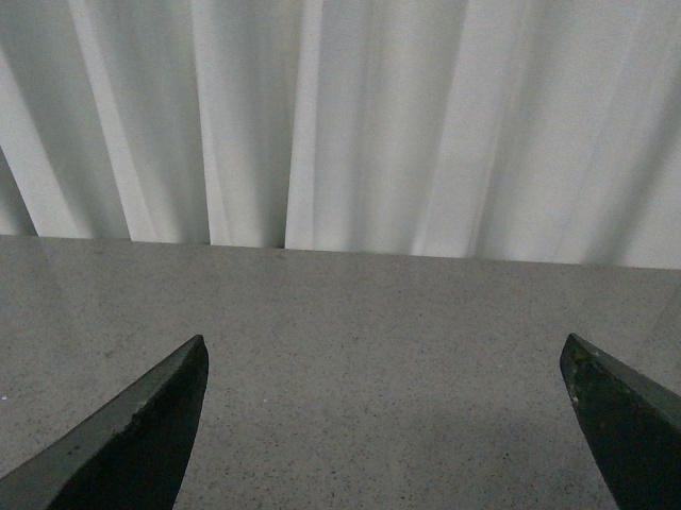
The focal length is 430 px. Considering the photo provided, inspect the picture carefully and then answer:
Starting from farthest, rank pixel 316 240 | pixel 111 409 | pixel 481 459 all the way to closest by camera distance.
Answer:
pixel 316 240, pixel 481 459, pixel 111 409

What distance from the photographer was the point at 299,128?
0.557 metres

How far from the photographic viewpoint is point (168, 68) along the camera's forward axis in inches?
21.90

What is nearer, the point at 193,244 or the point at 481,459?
the point at 481,459

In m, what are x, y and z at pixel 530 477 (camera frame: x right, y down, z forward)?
(0.163, 0.186, 0.361)

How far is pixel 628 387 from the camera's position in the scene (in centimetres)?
7.9

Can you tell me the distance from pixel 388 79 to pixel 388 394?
1.271ft

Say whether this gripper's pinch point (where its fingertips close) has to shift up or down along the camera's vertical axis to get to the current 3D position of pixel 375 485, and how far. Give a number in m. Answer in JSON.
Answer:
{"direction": "down", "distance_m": 0.166}

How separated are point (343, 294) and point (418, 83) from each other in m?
0.294

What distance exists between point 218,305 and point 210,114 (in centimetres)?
25.0

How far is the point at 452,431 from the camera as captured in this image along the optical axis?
399mm

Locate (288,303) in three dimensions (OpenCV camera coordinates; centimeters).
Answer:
(-6.8, 5.5, 56.0)

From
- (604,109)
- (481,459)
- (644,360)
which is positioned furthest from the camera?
(604,109)

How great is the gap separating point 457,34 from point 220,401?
49.1 centimetres

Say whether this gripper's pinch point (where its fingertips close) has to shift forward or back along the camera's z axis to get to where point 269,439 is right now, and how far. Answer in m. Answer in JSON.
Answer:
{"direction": "forward", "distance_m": 0.285}

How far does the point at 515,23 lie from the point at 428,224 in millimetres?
278

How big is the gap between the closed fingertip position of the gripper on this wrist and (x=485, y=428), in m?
0.355

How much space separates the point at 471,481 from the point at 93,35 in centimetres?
62.5

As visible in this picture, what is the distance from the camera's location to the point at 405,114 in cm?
56.8

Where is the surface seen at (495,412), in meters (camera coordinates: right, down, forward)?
(0.153, 0.150, 0.418)

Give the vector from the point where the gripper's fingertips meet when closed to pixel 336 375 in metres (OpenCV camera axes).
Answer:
(-0.013, 0.101, 0.353)

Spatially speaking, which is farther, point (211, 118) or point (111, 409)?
point (211, 118)

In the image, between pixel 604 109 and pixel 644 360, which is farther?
pixel 604 109

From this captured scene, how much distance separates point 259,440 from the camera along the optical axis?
1.265ft

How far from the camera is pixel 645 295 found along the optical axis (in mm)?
597

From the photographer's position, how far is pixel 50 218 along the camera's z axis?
67.1 cm

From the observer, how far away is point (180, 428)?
0.085 m
